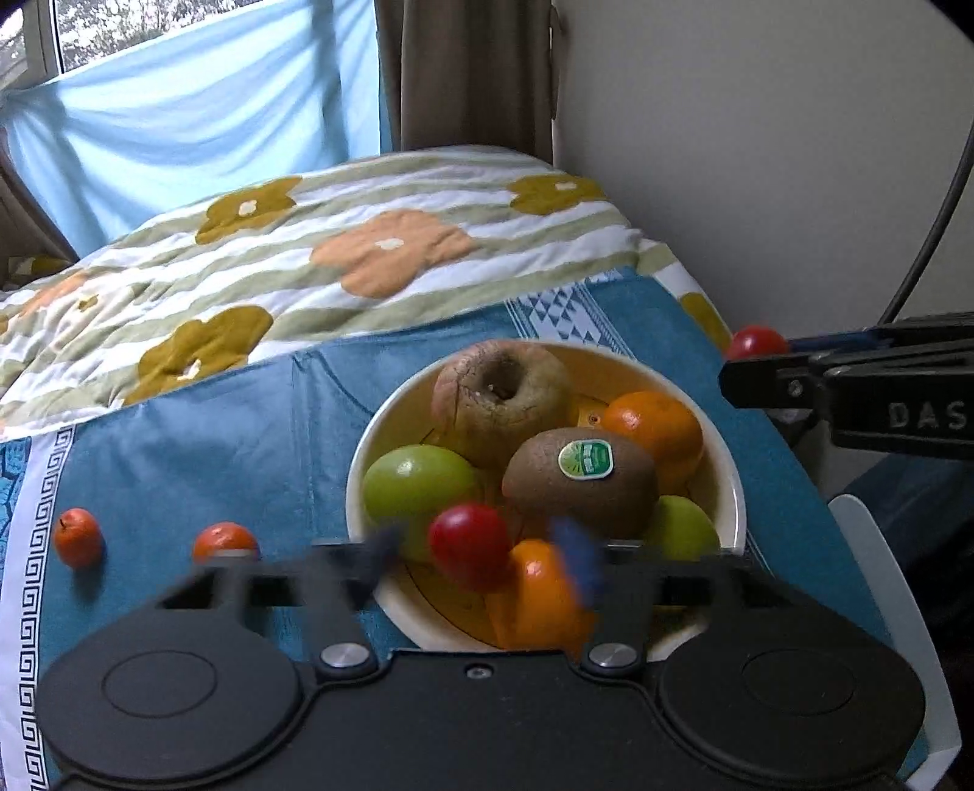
Suppose someone mistakenly exchanged the positions of the kiwi and the green fruit @ <416, 480>. Would the kiwi end up on the left or right of the green fruit @ <416, 480> from this camera's view?
left

In a mirror-image copy of this photo, is the green fruit @ <416, 480> to the right or left of the kiwi?
right

If air were blown at the orange @ <661, 428> from the outside inward toward the photo's middle, which way would the orange @ <661, 428> be pushed, right or left?
left

Always grabbing the leftmost remaining item in view, which of the orange @ <661, 428> or the wrinkled brown apple gets picked second?
the orange

Suppose the blue cloth @ <213, 426> gets nudged to the left in the picture; would it end up more centred?
no

